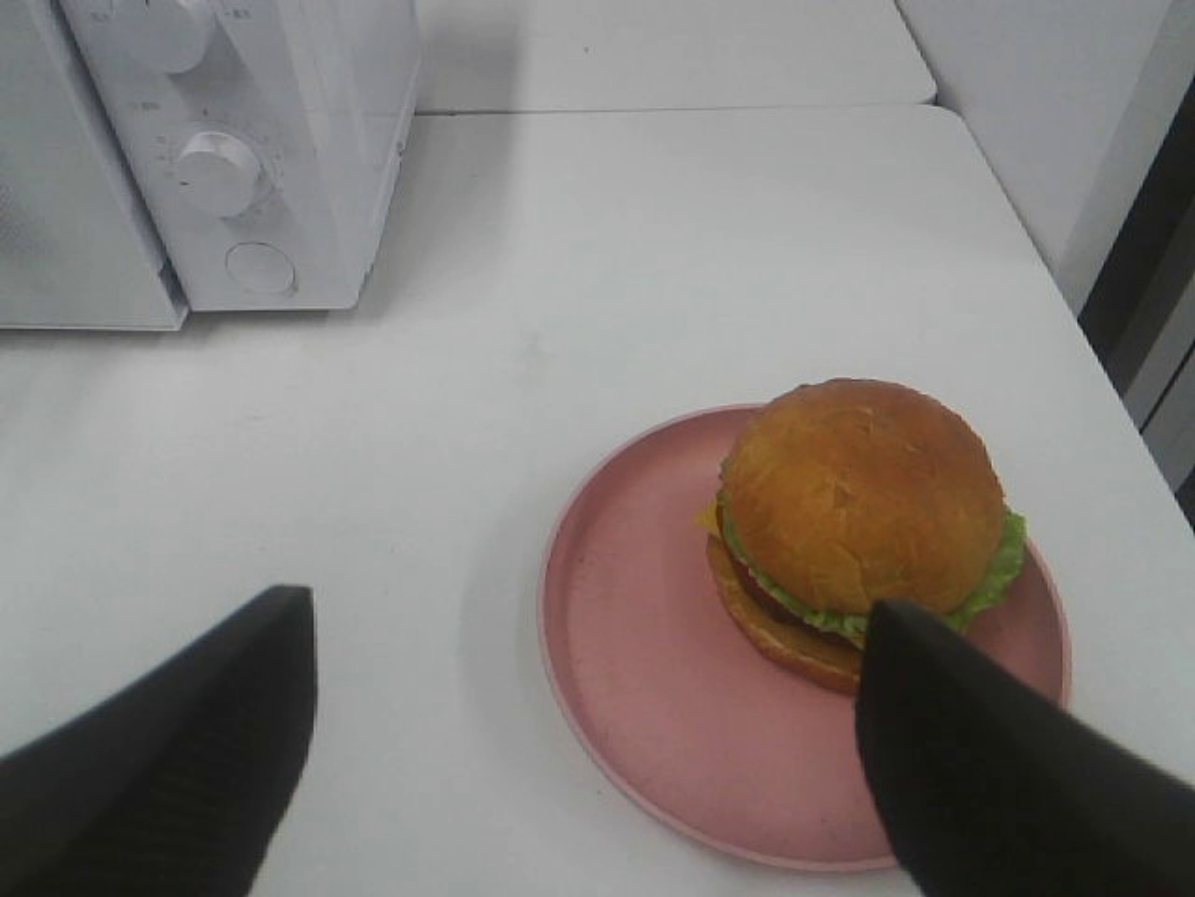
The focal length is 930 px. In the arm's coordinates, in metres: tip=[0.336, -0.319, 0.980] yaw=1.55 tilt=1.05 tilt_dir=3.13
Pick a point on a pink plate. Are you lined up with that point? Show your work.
Pink plate: at (732, 748)
Where the gripper would land, going straight down: below the image
Gap right in the image: about 0.051 m
Gap up in the image: about 0.073 m
Image right, in the arm's axes = (cos(yaw), sin(yaw)) = (cos(1.55), sin(1.55)) = (0.021, 1.000)
Image up, in the arm's axes = (-sin(yaw), cos(yaw)) = (-1.000, 0.021)
Move = gap right * image right + gap up * image up = 0.051 * (0.021, 1.000) + 0.073 * (-1.000, 0.021) = (-0.072, 0.053) m
New position = tip + move = (0.336, -0.319) + (-0.072, 0.053) = (0.264, -0.266) m
Length of the move = sqrt((-0.072)^2 + 0.053^2) = 0.089 m
Lined up (within 0.02 m)? 0.089 >= 0.02, so no
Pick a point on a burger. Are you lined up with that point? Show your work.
Burger: at (861, 496)
Where the gripper would land, going straight down: below the image
Gap right in the image: about 0.092 m
Gap up in the image: about 0.129 m
Image right, in the arm's axes = (cos(yaw), sin(yaw)) = (cos(1.55), sin(1.55)) = (0.021, 1.000)
Image up, in the arm's axes = (-sin(yaw), cos(yaw)) = (-1.000, 0.021)
Move = gap right * image right + gap up * image up = 0.092 * (0.021, 1.000) + 0.129 * (-1.000, 0.021) = (-0.127, 0.095) m
New position = tip + move = (0.336, -0.319) + (-0.127, 0.095) = (0.209, -0.224) m
Length of the move = sqrt((-0.127)^2 + 0.095^2) = 0.159 m
Lined up (within 0.02 m)? 0.159 >= 0.02, so no
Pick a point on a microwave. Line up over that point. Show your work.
Microwave: at (200, 150)
Where the gripper would land, going straight down: below the image
Gap right in the image: about -0.181 m
Gap up in the image: about 0.319 m
Image right, in the arm's axes = (cos(yaw), sin(yaw)) = (cos(1.55), sin(1.55)) = (0.021, 1.000)
Image up, in the arm's axes = (-sin(yaw), cos(yaw)) = (-1.000, 0.021)
Move = gap right * image right + gap up * image up = -0.181 * (0.021, 1.000) + 0.319 * (-1.000, 0.021) = (-0.323, -0.174) m
New position = tip + move = (0.336, -0.319) + (-0.323, -0.174) = (0.013, -0.493) m
Length of the move = sqrt((-0.323)^2 + (-0.174)^2) = 0.367 m
Lined up to begin with (within 0.02 m)? 0.367 >= 0.02, so no
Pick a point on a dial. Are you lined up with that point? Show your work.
Dial: at (168, 36)
Where the gripper would land, going straight down: below the image
Gap right in the image: about -0.177 m
Gap up in the image: about 0.322 m
Image right, in the arm's axes = (cos(yaw), sin(yaw)) = (cos(1.55), sin(1.55)) = (0.021, 1.000)
Image up, in the arm's axes = (-sin(yaw), cos(yaw)) = (-1.000, 0.021)
Move = gap right * image right + gap up * image up = -0.177 * (0.021, 1.000) + 0.322 * (-1.000, 0.021) = (-0.326, -0.170) m
New position = tip + move = (0.336, -0.319) + (-0.326, -0.170) = (0.010, -0.489) m
Length of the move = sqrt((-0.326)^2 + (-0.170)^2) = 0.368 m
Lined up (within 0.02 m)? 0.368 >= 0.02, so no
